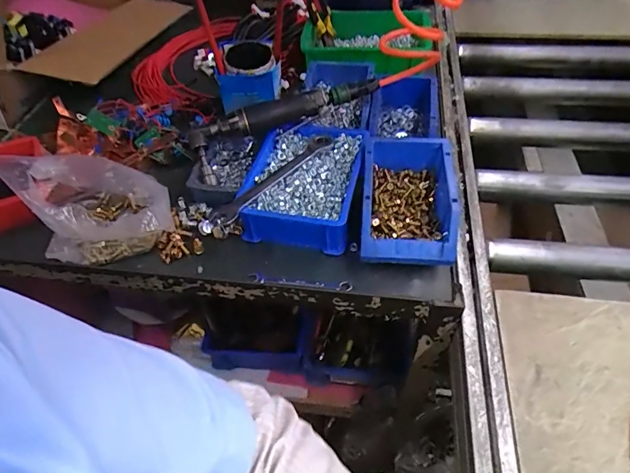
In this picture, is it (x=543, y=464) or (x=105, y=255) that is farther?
(x=105, y=255)

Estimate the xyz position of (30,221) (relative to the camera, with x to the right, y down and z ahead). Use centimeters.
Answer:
(-38.7, -2.1, 58.8)

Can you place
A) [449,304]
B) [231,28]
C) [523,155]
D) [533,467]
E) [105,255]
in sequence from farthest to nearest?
[523,155], [231,28], [105,255], [449,304], [533,467]

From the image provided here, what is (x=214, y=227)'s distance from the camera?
1.949 ft

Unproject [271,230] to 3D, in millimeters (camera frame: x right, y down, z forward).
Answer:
(-56, -8, 558)

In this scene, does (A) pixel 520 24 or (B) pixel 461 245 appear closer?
(B) pixel 461 245

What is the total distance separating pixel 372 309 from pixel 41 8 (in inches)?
44.24

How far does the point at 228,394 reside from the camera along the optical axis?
296 mm

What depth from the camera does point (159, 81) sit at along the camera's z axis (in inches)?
31.46

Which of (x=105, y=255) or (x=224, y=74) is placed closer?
(x=105, y=255)

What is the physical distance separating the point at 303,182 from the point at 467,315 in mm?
267

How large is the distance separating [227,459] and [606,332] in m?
0.441

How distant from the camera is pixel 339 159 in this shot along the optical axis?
60.7 centimetres

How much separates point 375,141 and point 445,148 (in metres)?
0.092

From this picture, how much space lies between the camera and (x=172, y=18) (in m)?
0.993

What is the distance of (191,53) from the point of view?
87.4 centimetres

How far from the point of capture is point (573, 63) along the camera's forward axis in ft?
3.016

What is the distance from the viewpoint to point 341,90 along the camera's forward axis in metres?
0.614

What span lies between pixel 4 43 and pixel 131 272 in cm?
72.4

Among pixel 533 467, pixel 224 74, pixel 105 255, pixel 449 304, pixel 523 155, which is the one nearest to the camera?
pixel 533 467

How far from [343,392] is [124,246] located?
0.496 meters

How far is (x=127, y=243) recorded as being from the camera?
1.860 ft

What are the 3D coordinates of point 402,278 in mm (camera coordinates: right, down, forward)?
(109, 52, 536)
